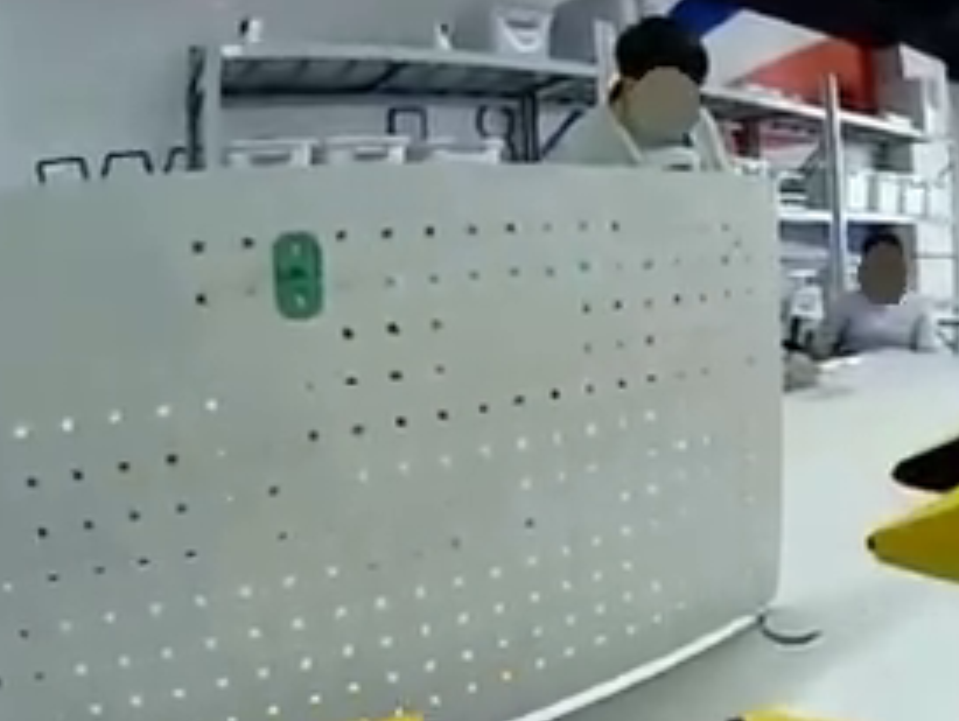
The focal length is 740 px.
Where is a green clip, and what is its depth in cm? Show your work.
Position in the image: (295, 257)
Edge pixels: (299, 232), (299, 320)
Size in the image = 320 - 232 = 88 px
Real size ≈ 4.5 cm
Depth = focal length · real size / size in the image = 740 · 4.5 / 88 = 37.8 cm
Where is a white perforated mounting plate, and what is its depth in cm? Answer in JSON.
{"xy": [110, 526], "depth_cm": 31.0}
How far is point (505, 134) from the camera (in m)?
3.239
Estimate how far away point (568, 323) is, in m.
0.455
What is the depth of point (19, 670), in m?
0.280
